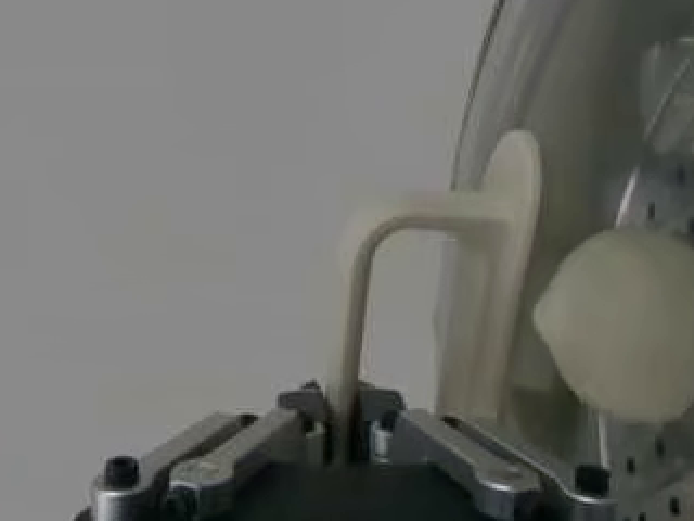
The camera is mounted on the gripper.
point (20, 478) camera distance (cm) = 50.2
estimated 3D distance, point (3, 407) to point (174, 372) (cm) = 12.0
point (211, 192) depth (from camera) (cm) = 46.1
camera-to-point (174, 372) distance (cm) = 49.6
